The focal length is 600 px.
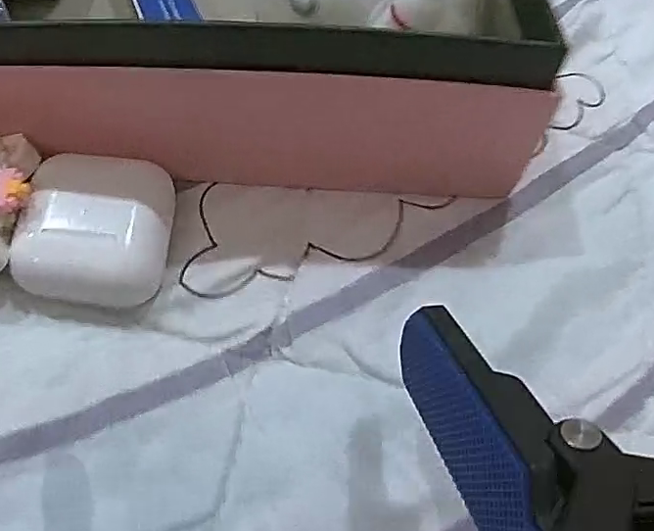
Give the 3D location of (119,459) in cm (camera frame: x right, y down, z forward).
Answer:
(-4.7, 4.9, 13.6)

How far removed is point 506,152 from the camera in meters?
0.159

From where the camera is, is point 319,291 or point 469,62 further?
point 319,291

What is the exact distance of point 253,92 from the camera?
0.138 metres

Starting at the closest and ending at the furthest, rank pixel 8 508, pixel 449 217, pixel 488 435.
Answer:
pixel 488 435 < pixel 8 508 < pixel 449 217

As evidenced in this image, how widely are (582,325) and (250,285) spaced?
0.094 metres

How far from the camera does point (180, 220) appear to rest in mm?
165

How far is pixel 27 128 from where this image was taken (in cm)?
14.8

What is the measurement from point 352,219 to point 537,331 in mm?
61

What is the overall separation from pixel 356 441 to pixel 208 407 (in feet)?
0.122

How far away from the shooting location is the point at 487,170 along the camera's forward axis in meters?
0.166

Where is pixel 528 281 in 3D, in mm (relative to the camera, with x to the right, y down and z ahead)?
(58, 6, 166)

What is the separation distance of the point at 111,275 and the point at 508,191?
0.378 feet

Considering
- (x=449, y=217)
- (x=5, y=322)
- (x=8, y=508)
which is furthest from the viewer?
(x=449, y=217)

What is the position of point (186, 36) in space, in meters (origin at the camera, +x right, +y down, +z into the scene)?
(-0.030, -0.051, 0.125)

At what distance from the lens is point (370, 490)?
138mm

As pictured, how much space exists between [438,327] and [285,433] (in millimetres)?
52

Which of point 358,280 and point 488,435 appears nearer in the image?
point 488,435

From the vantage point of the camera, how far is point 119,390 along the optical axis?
0.143 metres

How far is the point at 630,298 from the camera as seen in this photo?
166 millimetres

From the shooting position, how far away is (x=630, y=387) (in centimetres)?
15.4

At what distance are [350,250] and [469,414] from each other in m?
0.079

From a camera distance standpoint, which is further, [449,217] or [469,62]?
[449,217]
